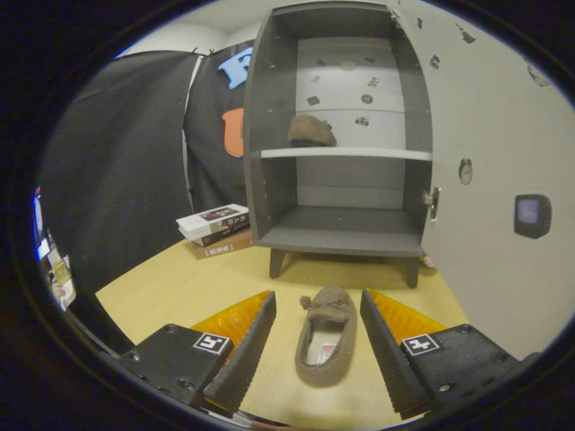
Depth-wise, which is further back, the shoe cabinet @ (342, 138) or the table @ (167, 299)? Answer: the shoe cabinet
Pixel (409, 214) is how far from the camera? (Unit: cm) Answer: 49.6 cm
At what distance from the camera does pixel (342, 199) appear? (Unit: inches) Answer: 25.3 in
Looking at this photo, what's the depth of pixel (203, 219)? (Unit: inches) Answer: 25.8 in
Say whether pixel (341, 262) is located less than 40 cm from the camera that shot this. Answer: nope
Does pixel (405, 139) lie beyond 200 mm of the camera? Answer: yep
